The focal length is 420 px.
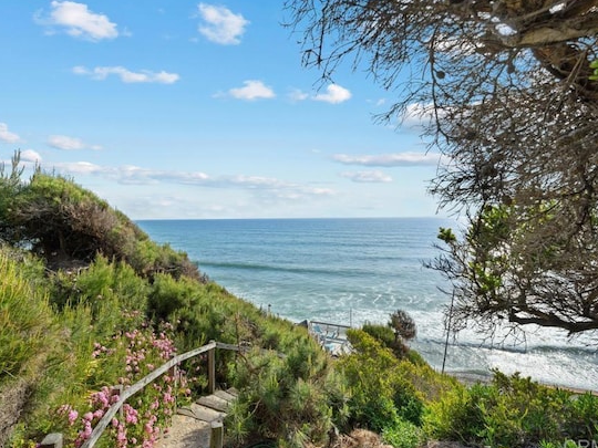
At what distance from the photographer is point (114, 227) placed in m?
9.30

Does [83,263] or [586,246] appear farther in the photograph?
[83,263]

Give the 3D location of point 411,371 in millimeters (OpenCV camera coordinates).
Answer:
(1669, 2201, 6366)

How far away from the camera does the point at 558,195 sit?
287 centimetres

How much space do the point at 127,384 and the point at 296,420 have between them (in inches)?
84.8

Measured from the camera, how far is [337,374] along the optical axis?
15.3 feet

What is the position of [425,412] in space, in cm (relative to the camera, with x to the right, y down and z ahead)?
(136, 204, 462)

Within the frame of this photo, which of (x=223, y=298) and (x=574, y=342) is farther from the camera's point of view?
(x=574, y=342)

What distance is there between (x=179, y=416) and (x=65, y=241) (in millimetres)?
5282

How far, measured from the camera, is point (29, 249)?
28.1ft

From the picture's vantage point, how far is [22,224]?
8.43 meters

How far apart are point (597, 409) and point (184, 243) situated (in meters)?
78.2

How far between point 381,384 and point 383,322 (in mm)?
21769

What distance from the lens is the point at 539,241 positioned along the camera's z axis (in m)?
3.28

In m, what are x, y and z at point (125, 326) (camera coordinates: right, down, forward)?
(-2.61, 1.55, 6.16)

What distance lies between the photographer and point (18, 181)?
348 inches

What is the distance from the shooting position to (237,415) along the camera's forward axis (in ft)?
13.8

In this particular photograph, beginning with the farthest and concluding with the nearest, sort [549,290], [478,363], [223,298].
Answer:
[478,363]
[223,298]
[549,290]

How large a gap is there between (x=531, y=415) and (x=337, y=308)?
25.5 m

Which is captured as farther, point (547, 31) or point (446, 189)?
point (446, 189)

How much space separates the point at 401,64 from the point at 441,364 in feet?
60.1

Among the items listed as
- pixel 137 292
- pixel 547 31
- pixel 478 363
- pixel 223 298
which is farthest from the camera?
pixel 478 363

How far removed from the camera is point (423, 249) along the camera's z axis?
63.7 metres
